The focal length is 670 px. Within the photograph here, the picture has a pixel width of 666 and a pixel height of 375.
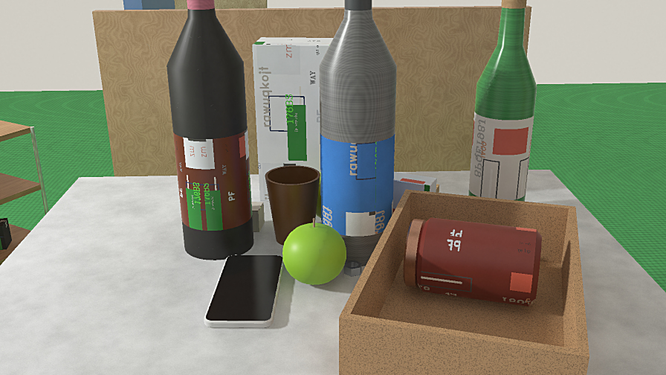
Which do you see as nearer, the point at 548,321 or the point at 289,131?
the point at 548,321

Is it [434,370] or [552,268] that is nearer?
[434,370]

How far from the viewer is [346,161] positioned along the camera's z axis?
2.501 feet

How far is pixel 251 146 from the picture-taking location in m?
1.312

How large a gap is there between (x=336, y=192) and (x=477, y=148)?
22.1 centimetres

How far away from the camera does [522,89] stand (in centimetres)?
83.8

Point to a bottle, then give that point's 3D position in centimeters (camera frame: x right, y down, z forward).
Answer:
(357, 132), at (2.8, -6.1, 74.7)

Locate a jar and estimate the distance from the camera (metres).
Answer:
(473, 260), 0.690 metres

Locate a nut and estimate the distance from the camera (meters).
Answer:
(352, 268), 0.784 meters

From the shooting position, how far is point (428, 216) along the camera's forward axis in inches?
32.80

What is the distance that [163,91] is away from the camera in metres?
1.267

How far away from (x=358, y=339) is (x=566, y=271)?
0.268 m

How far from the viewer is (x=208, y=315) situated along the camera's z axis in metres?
0.697

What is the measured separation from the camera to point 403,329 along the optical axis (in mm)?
557

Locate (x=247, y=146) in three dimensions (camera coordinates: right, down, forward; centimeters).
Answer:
(-10.3, -5.0, 81.2)

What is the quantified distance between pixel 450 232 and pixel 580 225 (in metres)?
0.293

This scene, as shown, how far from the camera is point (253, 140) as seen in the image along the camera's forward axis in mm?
1307

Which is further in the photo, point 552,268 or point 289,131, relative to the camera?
point 289,131

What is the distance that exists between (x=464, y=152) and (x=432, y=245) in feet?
2.160

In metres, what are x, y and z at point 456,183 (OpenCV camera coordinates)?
(0.193, -0.006, 1.059)

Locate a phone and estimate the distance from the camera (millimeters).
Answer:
(246, 292), 738 millimeters
